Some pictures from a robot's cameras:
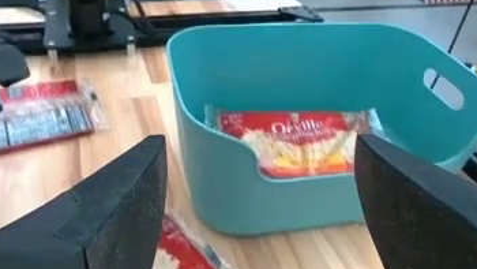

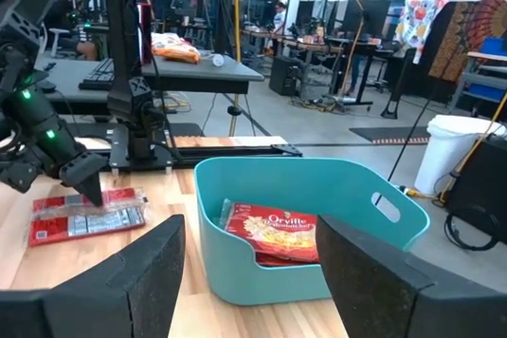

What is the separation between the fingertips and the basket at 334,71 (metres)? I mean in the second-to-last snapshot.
0.415

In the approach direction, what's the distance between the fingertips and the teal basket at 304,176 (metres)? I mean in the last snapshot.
0.364

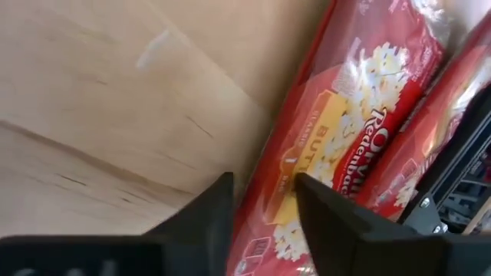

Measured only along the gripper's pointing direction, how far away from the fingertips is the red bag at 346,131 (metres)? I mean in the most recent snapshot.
0.006

